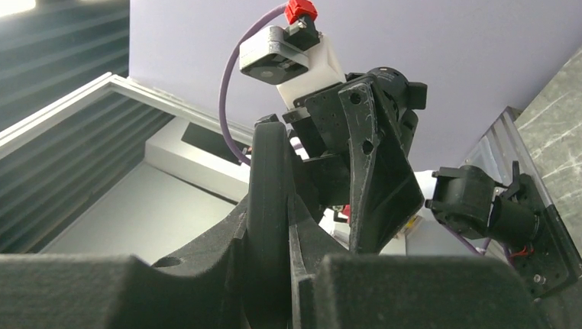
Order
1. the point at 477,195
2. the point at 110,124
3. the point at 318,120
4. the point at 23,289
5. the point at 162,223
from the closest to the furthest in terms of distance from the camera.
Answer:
the point at 23,289 < the point at 318,120 < the point at 477,195 < the point at 110,124 < the point at 162,223

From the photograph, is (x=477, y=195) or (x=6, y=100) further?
(x=6, y=100)

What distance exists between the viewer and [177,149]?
3.60 metres

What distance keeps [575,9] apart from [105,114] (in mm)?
3112

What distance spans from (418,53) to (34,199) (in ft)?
9.49

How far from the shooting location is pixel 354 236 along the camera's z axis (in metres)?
0.20

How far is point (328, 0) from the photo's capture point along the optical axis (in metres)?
0.64

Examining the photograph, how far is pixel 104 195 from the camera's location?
3272 millimetres

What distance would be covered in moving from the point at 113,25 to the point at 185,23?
2208 mm

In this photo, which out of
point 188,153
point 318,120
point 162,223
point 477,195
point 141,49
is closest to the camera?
point 318,120

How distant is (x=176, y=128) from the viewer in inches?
151.09

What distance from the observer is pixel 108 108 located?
2.84m

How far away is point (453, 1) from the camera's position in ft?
1.92

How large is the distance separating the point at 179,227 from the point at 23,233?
1.22 m

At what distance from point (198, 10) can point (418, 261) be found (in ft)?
2.64

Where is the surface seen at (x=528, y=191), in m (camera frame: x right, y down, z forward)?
(0.365, 0.041, 0.509)

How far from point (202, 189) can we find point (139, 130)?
0.91m

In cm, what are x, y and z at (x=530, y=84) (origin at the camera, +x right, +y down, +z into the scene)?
(45.9, -15.4, 63.3)

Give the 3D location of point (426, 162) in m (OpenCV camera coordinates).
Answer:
(0.326, -0.004, 0.801)

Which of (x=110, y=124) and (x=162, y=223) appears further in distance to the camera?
(x=162, y=223)

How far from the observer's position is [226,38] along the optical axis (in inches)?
29.33

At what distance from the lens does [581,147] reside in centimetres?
45.6
